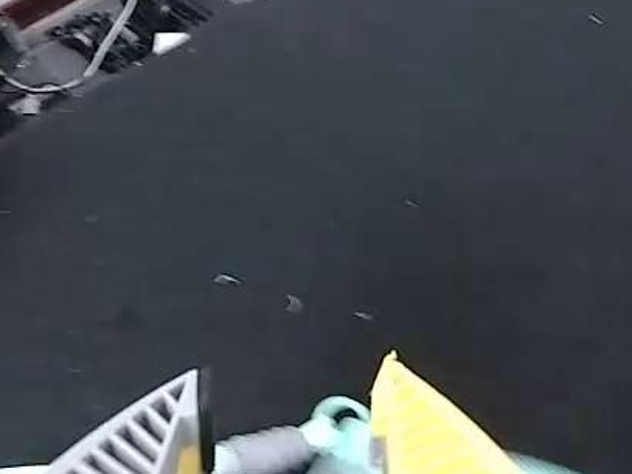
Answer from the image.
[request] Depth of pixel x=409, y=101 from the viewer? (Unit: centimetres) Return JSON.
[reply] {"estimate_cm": 48.4}
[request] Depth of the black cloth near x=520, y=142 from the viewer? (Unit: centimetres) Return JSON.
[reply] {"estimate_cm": 43.4}
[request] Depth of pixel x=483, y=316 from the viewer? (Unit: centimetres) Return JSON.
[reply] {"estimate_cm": 35.5}
